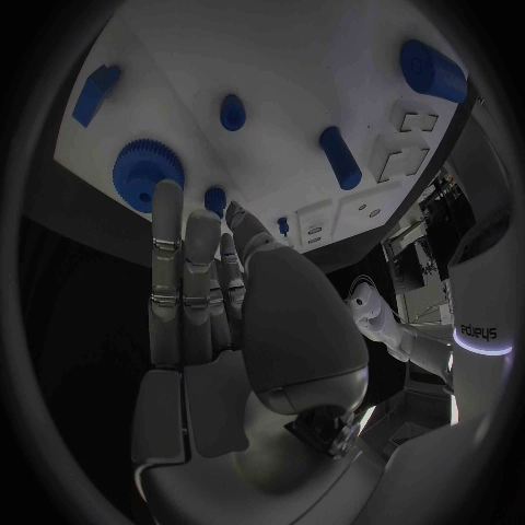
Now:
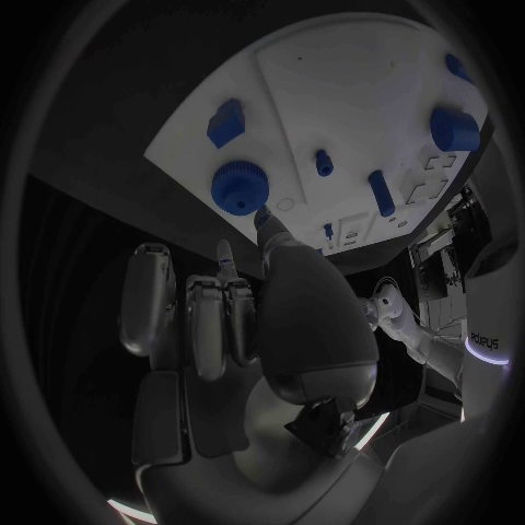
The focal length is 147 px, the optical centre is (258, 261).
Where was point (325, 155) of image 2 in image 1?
[234, 100]
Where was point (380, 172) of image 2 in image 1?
[335, 129]
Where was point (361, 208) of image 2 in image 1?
[320, 193]
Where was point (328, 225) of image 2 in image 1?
[282, 220]
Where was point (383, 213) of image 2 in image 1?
[344, 184]
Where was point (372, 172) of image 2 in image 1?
[323, 130]
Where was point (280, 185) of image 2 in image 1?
[197, 166]
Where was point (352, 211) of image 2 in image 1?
[309, 198]
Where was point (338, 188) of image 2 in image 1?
[276, 159]
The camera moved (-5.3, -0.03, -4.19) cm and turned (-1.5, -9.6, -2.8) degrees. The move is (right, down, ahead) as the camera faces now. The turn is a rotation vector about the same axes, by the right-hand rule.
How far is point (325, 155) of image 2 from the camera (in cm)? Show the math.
Match in image 1: (234, 100)
Lens distortion: too large to triangulate
Depth by eye ≈ 9.8 cm
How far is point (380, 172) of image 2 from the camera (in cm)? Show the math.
Match in image 1: (335, 129)
Lens distortion: too large to triangulate
Depth by eye ≈ 10.9 cm
